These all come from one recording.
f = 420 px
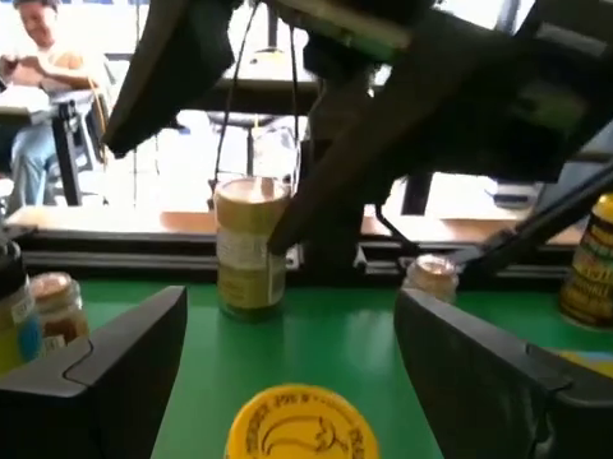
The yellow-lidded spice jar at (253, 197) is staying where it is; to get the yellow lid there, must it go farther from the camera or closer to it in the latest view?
farther

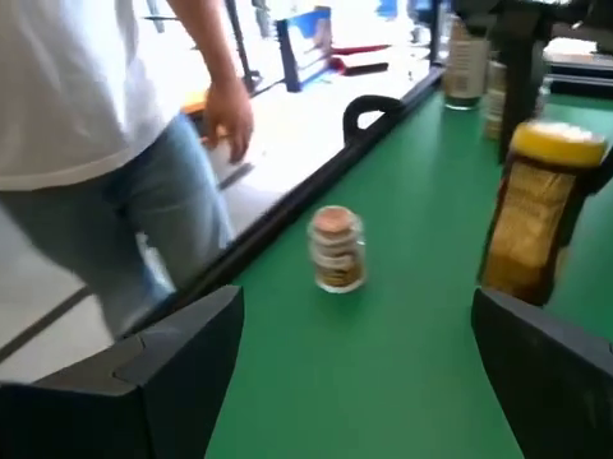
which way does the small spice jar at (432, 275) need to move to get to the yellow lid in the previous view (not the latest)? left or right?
left

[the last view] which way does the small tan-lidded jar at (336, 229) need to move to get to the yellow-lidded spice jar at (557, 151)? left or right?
right

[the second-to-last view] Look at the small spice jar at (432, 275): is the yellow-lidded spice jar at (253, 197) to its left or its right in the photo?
left

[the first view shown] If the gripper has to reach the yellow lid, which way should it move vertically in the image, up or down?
down

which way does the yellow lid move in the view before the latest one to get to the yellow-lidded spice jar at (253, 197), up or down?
up

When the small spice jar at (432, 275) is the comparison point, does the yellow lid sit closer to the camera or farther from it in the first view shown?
closer

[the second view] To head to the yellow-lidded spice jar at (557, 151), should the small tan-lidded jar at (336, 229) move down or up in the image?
up

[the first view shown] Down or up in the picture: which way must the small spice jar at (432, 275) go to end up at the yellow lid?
down

